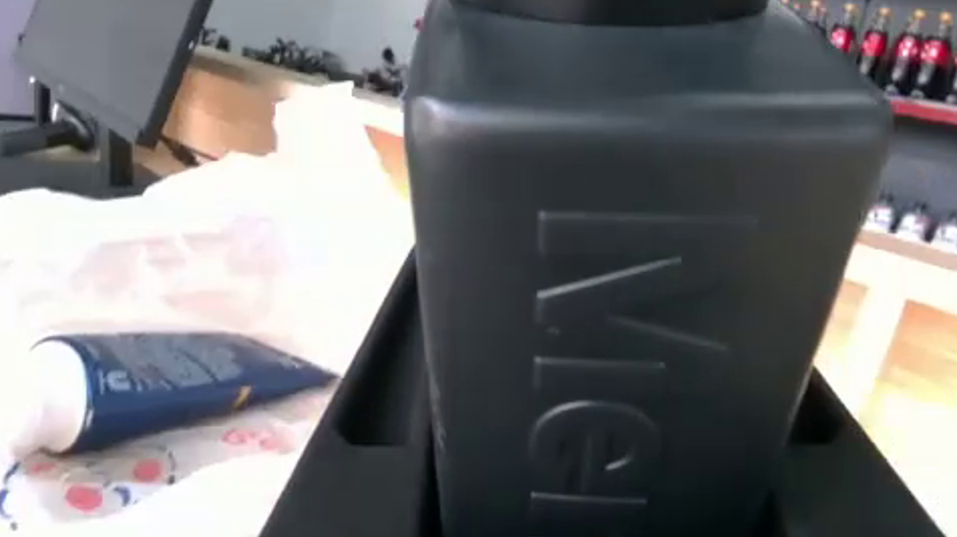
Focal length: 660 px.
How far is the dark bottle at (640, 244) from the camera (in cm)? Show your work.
Actual size ≈ 3.7 cm
Opposite edges: (419, 244), (851, 244)
Apparent size = 851 - 419 = 432 px
Depth = focal length * actual size / apparent size = 660 * 3.7 / 432 = 5.7 cm
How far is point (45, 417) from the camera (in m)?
0.308
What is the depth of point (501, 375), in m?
0.063
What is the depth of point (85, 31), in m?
0.713
